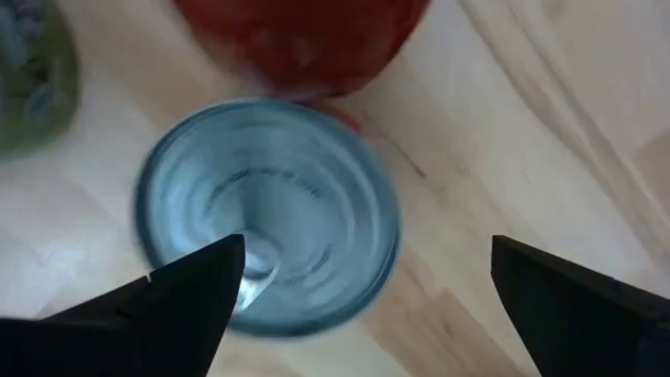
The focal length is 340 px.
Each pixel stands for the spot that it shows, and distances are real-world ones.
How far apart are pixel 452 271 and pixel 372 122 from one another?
3.01 inches

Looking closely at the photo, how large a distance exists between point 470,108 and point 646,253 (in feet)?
0.34

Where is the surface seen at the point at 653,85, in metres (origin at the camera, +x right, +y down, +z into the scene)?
(0.116, -0.038, 0.123)

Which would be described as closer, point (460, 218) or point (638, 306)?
point (638, 306)

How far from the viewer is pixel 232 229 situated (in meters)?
0.11

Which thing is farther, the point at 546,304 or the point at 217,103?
the point at 217,103

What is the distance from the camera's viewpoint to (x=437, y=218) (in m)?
0.14

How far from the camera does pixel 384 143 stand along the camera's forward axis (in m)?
0.13

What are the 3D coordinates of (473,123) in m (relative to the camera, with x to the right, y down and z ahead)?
(0.053, -0.025, 0.130)

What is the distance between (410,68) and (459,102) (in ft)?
0.07

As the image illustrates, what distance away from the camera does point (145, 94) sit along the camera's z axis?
0.13 metres

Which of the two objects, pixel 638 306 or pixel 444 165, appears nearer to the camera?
pixel 638 306

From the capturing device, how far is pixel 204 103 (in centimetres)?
12.9

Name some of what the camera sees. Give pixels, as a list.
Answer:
- can (267,214)

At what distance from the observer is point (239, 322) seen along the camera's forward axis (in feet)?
0.42

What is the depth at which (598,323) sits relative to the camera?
2.65 inches

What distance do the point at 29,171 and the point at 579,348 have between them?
197mm

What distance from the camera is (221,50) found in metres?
0.12
